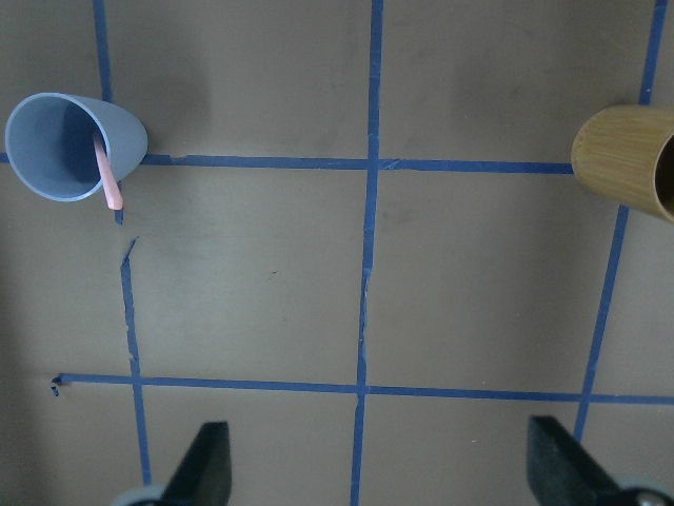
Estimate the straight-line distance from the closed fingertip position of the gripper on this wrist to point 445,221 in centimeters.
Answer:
33.4

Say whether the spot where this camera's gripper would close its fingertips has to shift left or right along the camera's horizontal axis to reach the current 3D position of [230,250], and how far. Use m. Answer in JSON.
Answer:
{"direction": "left", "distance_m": 0.123}

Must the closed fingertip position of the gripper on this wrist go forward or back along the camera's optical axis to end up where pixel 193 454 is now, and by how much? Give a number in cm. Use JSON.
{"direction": "back", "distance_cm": 3.6}

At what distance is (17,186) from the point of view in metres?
0.474

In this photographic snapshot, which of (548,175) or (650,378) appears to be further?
(650,378)

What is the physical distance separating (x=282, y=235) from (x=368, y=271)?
9.2cm

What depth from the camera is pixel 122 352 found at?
52.3 cm

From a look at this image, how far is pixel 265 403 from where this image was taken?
535 millimetres

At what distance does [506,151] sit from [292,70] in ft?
0.681

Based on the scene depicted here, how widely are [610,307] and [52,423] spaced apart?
62.0 cm

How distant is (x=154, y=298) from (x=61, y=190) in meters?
0.157

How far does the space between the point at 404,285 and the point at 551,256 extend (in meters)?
0.145

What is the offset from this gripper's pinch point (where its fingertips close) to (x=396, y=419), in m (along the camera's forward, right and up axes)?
(0.376, 0.048, -0.126)

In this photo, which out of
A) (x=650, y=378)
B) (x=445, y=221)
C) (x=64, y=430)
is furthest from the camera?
(x=64, y=430)

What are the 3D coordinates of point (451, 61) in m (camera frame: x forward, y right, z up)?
(0.427, 0.095, 0.165)

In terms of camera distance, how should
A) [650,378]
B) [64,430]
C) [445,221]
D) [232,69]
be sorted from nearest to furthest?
[232,69]
[445,221]
[650,378]
[64,430]

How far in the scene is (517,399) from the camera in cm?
52.3

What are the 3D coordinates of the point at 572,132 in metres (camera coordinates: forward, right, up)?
(0.441, 0.208, 0.107)

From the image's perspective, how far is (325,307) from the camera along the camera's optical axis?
499 mm

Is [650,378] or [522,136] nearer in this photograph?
[522,136]

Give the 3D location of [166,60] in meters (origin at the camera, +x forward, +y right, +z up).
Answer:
(0.435, -0.158, 0.169)

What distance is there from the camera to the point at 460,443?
21.34 inches

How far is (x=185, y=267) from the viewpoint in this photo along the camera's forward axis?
49.2 centimetres

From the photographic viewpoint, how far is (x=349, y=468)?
55.7 cm

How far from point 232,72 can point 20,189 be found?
24.2 centimetres

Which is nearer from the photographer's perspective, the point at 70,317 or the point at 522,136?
the point at 522,136

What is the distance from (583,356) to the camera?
506mm
